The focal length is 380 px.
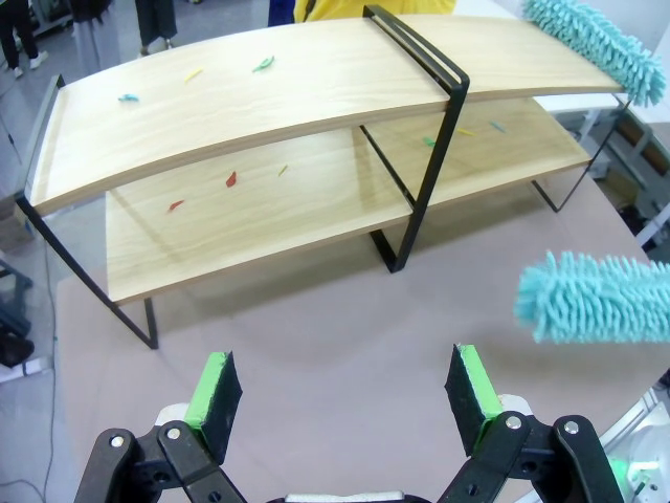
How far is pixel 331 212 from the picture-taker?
477mm

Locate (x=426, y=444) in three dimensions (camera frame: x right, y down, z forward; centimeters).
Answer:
(13.0, 26.5, 48.2)

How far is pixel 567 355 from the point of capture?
0.56 metres

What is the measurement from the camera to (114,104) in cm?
31.1

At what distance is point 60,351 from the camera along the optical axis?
1.657 feet

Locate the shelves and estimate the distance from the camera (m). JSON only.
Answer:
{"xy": [263, 114], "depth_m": 0.302}

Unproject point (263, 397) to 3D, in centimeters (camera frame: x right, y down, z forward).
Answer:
(-10.1, 19.8, 50.5)

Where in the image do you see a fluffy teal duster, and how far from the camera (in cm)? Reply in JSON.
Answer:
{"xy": [597, 299], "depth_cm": 35.3}

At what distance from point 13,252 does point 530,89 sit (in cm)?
231.1

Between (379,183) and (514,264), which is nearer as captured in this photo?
(379,183)

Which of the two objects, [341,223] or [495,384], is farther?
[495,384]

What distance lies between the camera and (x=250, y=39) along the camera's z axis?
374 mm

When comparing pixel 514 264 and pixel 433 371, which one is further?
pixel 514 264

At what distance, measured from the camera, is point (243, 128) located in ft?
0.96

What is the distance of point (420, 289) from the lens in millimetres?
607

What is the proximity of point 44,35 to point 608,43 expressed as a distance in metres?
4.66

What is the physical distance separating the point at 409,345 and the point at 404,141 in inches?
12.17

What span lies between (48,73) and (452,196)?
11.147 ft

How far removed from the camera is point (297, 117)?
0.30m
